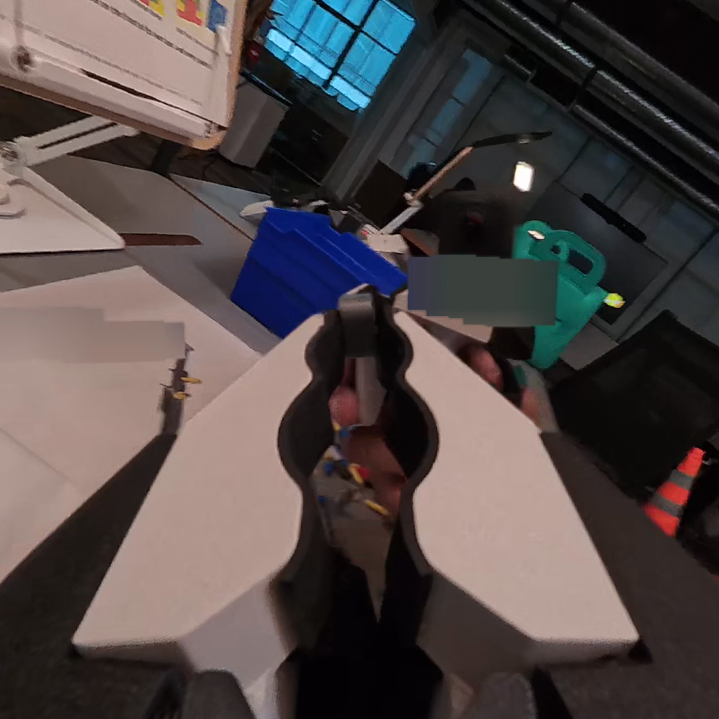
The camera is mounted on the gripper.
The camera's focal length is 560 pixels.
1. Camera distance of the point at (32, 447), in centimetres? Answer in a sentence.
From the viewpoint of this photo, the point at (32, 447) is 26.5cm away.
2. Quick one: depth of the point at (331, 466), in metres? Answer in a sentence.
The point at (331, 466) is at a depth of 0.420m.
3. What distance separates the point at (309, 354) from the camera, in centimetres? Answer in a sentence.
The z-distance from the camera to the point at (309, 354) is 11.6cm.
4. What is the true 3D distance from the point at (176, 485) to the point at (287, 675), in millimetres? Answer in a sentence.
The distance from the point at (176, 485) to the point at (287, 675) is 188mm.
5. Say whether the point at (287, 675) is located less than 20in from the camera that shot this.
Yes.
